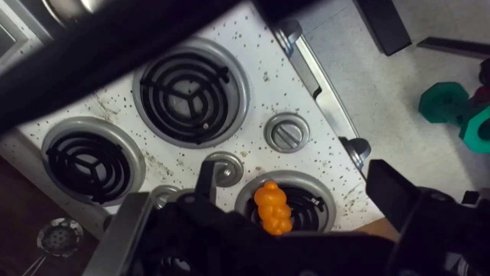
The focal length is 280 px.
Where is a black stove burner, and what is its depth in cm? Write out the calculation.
Position in the image: (87, 162)
Opposite edges: (52, 146), (128, 184)
Apparent size = √((128 − 52)² + (184 − 146)²) = 85 px
Actual size ≈ 10.4 cm
Distance from the camera = focal length × actual size / apparent size = 280 × 10.4 / 85 = 34.3 cm
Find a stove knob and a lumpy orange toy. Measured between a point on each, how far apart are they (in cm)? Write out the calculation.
Stove knob: pixel (286, 130), depth ≈ 33.4 cm
Lumpy orange toy: pixel (269, 197), depth ≈ 33.3 cm
Offset in the image plane ≈ 8.2 cm
Depth offset = 33.4 − 33.3 = 0.1 cm
Total distance = √(offset in the image plane² + depth offset²) = √(8.2² + 0.1²) = 8.2 cm
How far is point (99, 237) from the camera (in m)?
0.429
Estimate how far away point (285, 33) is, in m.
0.331
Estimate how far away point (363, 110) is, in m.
0.937
